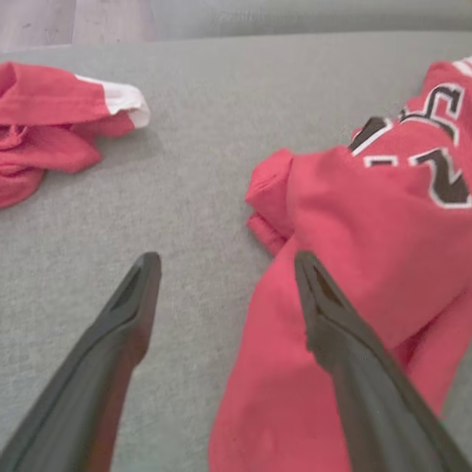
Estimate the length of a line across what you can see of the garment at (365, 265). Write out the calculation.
Real span ≈ 14.6 cm
Edge pixels: (270, 156), (456, 369)
Span in the image = √((456 − 270)² + (369 − 156)²) = 283 px
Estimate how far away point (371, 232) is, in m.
0.129
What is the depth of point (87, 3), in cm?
119.6
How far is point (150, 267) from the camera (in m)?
0.097
